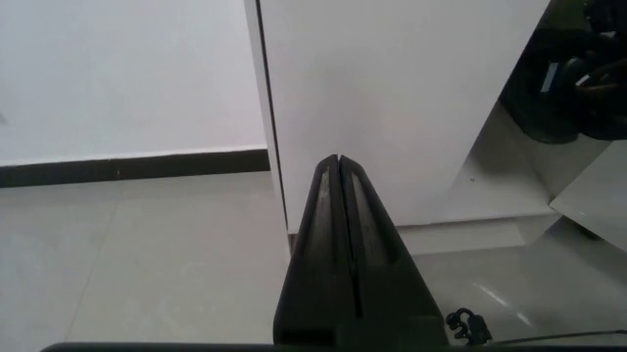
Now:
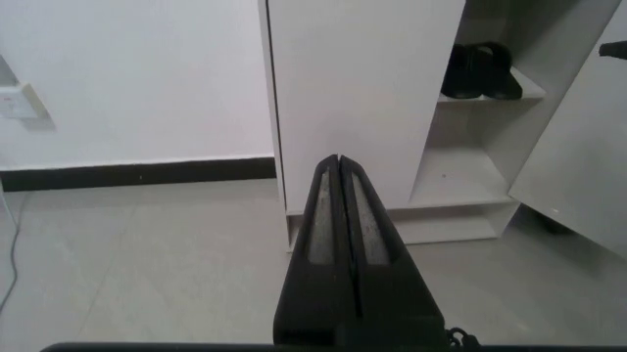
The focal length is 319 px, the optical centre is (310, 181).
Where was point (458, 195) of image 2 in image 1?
[492, 205]
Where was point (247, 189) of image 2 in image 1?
[241, 185]
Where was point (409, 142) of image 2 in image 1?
[444, 157]
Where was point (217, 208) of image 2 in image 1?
[207, 210]
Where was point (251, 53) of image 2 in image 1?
[237, 26]
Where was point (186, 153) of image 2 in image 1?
[167, 145]
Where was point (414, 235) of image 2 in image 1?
[434, 244]
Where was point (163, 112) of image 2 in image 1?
[134, 100]
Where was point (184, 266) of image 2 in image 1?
[170, 282]
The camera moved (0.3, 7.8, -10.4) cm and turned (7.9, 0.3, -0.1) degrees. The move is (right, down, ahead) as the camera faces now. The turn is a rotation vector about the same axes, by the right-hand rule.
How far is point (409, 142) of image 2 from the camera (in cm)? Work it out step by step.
In image 1: (444, 157)
Lens distortion: small
With the camera's turn undone = (444, 157) rotated by (-7.9, -0.3, 0.1) degrees = (442, 201)
Shift in y = 201 − 142 = 59 px
Pixels from centre = 201 − 181 = 20 px
Depth = (focal length × move down − pixels from centre × move ahead) / shift = (319 × 7.8 − 20 × (-10.4)) / 59 = (2488.2 − (-208)) / 59 = 2696.2 / 59 = 45.7 cm
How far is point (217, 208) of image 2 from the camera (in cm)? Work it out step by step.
In image 1: (207, 210)
Lens distortion: small
With the camera's turn undone = (207, 210) rotated by (-7.9, -0.3, 0.1) degrees = (203, 255)
Shift in y = 255 − 208 = 47 px
Pixels from centre = 255 − 181 = 74 px
Depth = (focal length × move down − pixels from centre × move ahead) / shift = (319 × 7.8 − 74 × (-10.4)) / 47 = (2488.2 − (-769.6)) / 47 = 3257.8 / 47 = 69.3 cm
